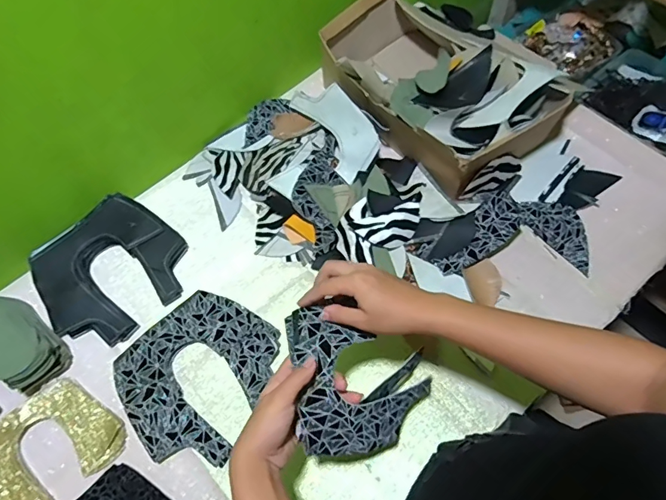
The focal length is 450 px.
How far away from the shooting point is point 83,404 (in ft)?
1.913

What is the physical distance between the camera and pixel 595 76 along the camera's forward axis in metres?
0.870

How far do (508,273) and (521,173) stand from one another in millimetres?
171

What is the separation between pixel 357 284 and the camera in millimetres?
450

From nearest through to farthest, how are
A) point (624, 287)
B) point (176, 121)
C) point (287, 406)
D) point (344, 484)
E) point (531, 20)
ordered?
1. point (287, 406)
2. point (344, 484)
3. point (624, 287)
4. point (176, 121)
5. point (531, 20)

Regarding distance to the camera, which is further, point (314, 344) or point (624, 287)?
point (624, 287)

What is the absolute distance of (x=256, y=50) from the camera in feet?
2.239

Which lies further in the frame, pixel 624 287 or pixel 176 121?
pixel 176 121

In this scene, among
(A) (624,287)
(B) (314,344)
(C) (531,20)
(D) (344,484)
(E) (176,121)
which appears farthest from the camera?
(C) (531,20)

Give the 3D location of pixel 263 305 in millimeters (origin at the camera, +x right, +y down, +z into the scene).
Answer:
(-97, 77, 633)

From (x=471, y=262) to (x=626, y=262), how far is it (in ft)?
0.724

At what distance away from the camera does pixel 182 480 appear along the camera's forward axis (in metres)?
0.546

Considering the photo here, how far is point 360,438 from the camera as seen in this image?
1.559ft

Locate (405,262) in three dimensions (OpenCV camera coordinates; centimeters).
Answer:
(10.0, 1.7, 62.5)

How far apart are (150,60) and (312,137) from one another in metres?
0.257

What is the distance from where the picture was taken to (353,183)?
67.5 cm

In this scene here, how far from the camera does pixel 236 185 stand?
0.708 m

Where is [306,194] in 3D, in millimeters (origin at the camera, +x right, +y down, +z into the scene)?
(-38, -80, 653)

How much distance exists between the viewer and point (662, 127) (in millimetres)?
798

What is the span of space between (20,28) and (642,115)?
0.945 metres

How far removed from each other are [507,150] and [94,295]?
23.82 inches

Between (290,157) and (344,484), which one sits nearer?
(344,484)

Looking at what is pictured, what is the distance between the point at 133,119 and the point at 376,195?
1.185 ft
